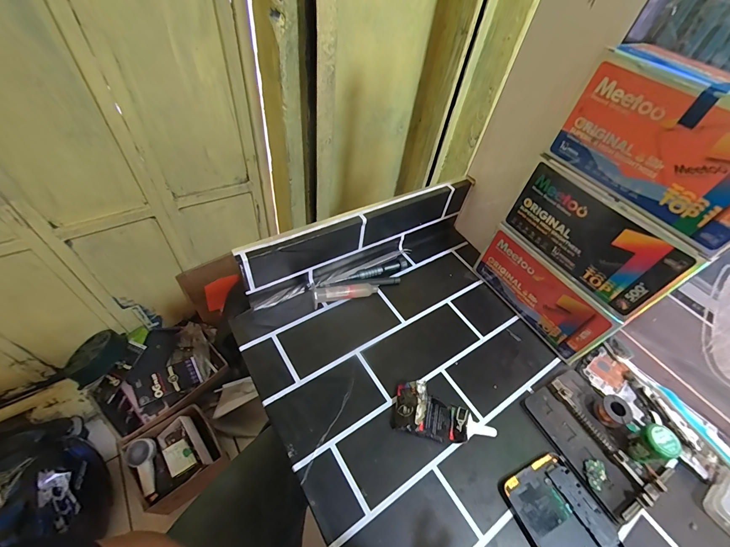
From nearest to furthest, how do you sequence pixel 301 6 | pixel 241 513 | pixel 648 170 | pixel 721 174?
pixel 721 174
pixel 648 170
pixel 241 513
pixel 301 6

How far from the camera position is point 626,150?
11.31 inches

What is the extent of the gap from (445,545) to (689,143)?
1.268 feet

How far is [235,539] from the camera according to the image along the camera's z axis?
0.490 metres

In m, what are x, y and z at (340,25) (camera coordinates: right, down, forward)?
(-0.046, -0.467, 0.608)

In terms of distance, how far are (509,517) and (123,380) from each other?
1.017 meters

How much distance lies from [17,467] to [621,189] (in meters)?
1.191

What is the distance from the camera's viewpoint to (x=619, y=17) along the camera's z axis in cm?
29.4

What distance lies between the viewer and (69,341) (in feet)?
3.062

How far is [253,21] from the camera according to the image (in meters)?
0.698

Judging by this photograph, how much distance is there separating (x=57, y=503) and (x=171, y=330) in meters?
0.457

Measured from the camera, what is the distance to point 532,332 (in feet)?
1.424

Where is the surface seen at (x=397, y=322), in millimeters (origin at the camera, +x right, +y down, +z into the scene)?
(42, 63, 418)

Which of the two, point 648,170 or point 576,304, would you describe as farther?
point 576,304

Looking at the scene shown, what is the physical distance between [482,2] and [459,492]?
2.600 ft

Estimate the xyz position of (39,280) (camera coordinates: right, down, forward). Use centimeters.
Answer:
(-78.2, 1.7, 77.7)

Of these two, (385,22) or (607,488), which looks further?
(385,22)

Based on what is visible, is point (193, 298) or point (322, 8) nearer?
point (322, 8)

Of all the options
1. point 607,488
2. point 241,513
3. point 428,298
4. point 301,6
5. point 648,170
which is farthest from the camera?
point 301,6

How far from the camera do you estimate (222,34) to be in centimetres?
70.3

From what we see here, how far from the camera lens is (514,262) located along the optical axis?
0.423 metres

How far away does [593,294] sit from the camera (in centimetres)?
35.0

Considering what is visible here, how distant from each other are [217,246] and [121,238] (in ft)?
0.813
